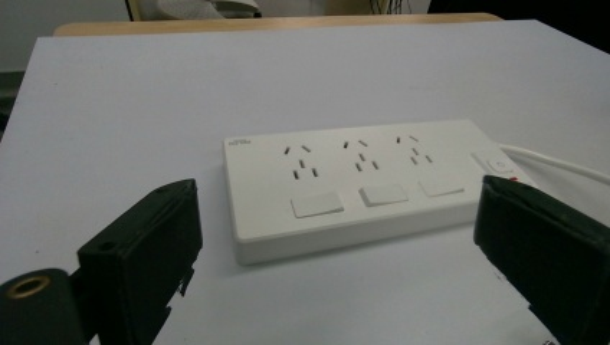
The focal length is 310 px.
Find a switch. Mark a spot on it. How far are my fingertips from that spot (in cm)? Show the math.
Where the fingertips would meet: at (331, 193), depth: about 11.4 cm
Switch: at (322, 204), depth: about 18.5 cm
Ahead = object depth - fingertip depth = 18.5 - 11.4 = 7.1 cm
Right of the fingertips: about 0.1 cm
Down from the fingertips: about 1.1 cm
Straight-line distance = sqrt(ahead^2 + right^2 + down^2) = sqrt(7.1^2 + 0.1^2 + 1.1^2) = 7.2 cm
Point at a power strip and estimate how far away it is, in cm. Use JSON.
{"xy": [333, 189], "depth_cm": 19.7}
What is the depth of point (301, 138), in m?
0.228
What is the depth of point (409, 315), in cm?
17.0
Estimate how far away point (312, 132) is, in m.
0.234
